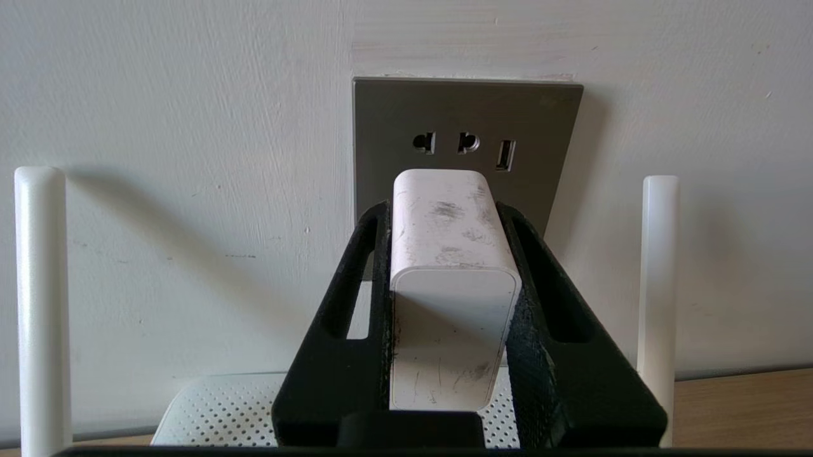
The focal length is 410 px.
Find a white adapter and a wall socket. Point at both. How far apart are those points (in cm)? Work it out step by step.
White adapter: pixel (455, 283), depth ≈ 9.3 cm
Wall socket: pixel (490, 127), depth ≈ 15.5 cm
Gap in the image plane ≈ 5.5 cm
Depth gap = 15.5 − 9.3 = 6.2 cm
Distance = √(gap in the image plane² + depth gap²) = √(5.5² + 6.2²) = 8.3 cm
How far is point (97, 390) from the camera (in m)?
0.220
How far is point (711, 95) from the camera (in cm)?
16.5
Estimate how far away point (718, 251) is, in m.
0.209
